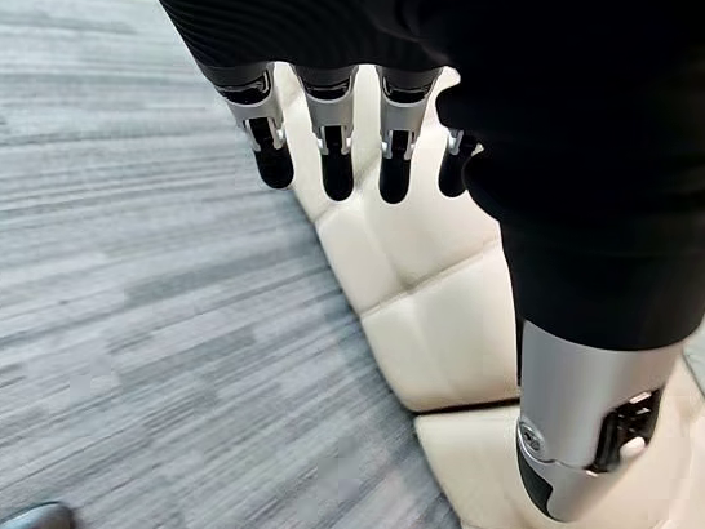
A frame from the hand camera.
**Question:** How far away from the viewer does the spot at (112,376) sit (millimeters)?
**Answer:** Roughly 571 millimeters.

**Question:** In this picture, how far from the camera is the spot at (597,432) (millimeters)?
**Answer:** Roughly 71 millimeters.

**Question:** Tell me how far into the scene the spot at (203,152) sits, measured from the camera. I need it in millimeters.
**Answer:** Roughly 786 millimeters.

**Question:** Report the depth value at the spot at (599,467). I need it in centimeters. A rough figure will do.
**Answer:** Roughly 7 centimeters.

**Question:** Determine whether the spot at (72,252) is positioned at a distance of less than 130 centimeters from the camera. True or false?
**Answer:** True.

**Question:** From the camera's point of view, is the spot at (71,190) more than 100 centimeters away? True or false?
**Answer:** False.

